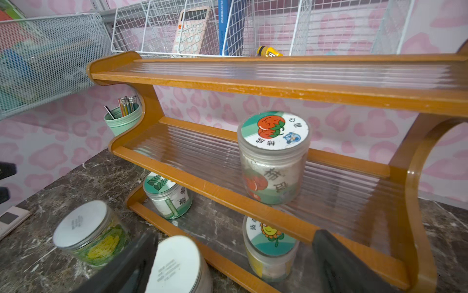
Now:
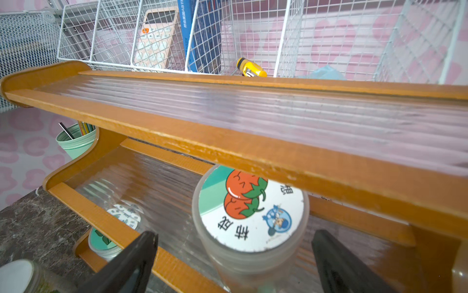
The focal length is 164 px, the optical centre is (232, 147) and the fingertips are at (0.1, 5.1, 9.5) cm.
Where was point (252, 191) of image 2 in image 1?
[275, 127]
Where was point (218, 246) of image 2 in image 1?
[257, 149]
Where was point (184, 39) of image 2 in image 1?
[220, 31]
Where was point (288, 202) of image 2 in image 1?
[298, 130]
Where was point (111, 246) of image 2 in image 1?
[161, 191]
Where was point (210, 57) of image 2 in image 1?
[237, 46]
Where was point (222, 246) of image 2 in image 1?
[259, 149]
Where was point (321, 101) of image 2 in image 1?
[324, 67]
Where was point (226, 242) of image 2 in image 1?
[262, 147]
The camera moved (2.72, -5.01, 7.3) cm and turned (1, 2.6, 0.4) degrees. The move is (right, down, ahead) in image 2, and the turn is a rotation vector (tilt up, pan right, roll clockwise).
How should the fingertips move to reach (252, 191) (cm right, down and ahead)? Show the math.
Match in image 1: (275, 127)
Lens distortion: small, but non-square pixels can throw off triangulation
Estimated depth ≈ 12.4 cm
Right of the camera ≈ 1.5 cm
Down from the camera ≈ 3.1 cm
From the fingertips = (right, down, depth) − fingertips = (1.5, 3.1, 12.4) − (0.1, 5.1, 9.5) = (1.4, -2.0, 2.9) cm
Between the fingers? no
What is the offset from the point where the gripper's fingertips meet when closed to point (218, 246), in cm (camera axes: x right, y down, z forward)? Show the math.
Match in image 1: (257, 149)
Lens distortion: small
Without the rotation = (257, 149) rotated by (-1, -2.6, -0.4) degrees = (249, 152)
Parallax in y = 152 − 246 = -94 px
Pixels from centre = 152 − 147 = 5 px
Depth = (focal length × move down − pixels from centre × move ahead) ÷ parallax = (164 × (-5.01) − 5 × 7.3) ÷ (-94) = (-821.64 − 36.5) ÷ (-94) = -858.14 ÷ (-94) = 9.1 cm
Right of the camera ≈ -0.8 cm
Down from the camera ≈ 5.2 cm
From the fingertips = (right, down, depth) − fingertips = (-0.8, 5.2, 9.1) − (0.1, 5.1, 9.5) = (-0.9, 0.1, -0.4) cm
Between the fingers? yes
